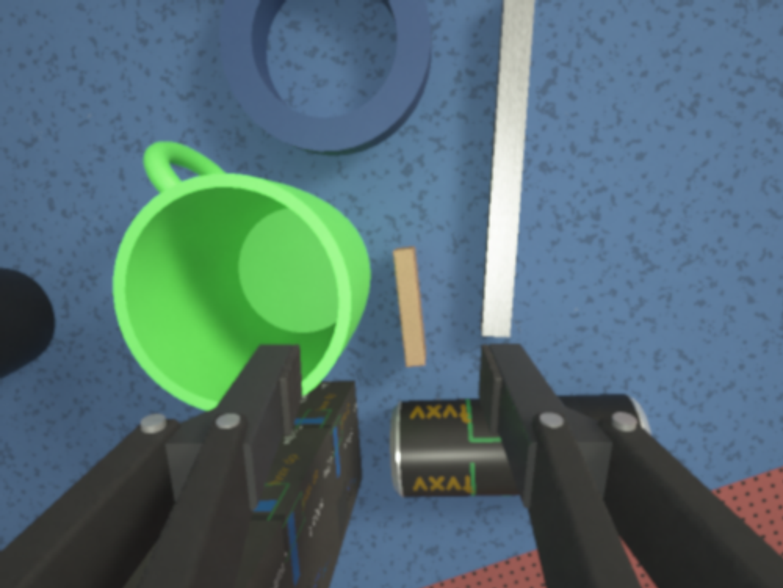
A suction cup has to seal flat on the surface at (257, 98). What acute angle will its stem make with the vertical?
About 0 deg
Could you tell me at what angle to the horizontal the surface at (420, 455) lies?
About 16 deg
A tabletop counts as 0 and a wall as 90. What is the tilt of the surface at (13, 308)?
About 86 deg
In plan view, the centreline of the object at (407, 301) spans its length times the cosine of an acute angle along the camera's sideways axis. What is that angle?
About 84 deg
